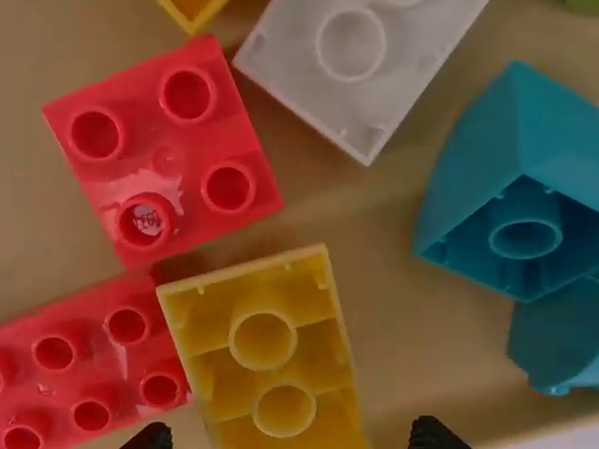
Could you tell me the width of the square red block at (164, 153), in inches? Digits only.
1.3
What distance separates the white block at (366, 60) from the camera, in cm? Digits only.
8.7
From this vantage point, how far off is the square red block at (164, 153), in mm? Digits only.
82
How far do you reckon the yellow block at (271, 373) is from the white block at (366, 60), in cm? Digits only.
6.4
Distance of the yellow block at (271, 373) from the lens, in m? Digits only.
0.097
